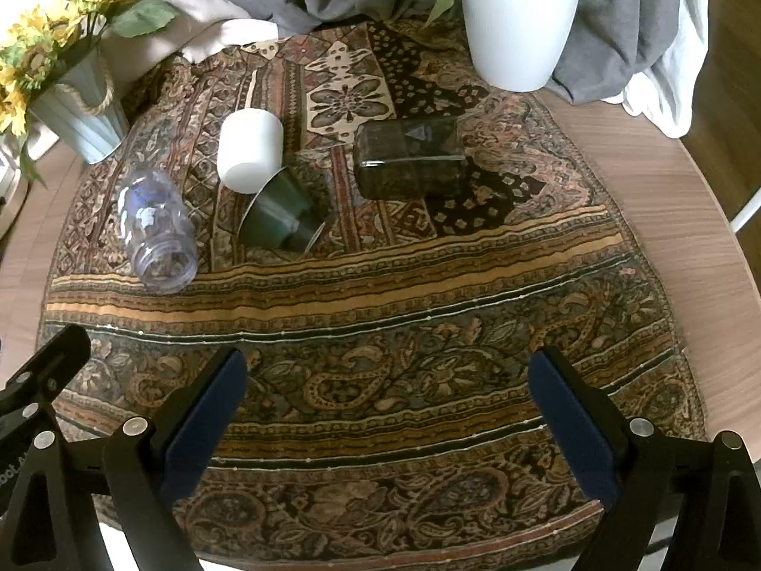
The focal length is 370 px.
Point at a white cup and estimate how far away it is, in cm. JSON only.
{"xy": [252, 133], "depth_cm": 32.1}
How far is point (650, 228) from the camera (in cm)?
29.7
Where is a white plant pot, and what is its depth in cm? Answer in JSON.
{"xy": [518, 28], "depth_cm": 33.2}
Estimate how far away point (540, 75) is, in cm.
39.7
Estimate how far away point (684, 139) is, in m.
0.364
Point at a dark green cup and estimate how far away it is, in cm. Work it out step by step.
Location: (282, 217)
Endpoints: (254, 196), (311, 246)
Span in the image = √((311 − 254)² + (246 − 196)²) = 76 px
Real span ≈ 6.3 cm
Distance = focal length × real span / span in the image = 370 × 6.3 / 76 = 30.7 cm
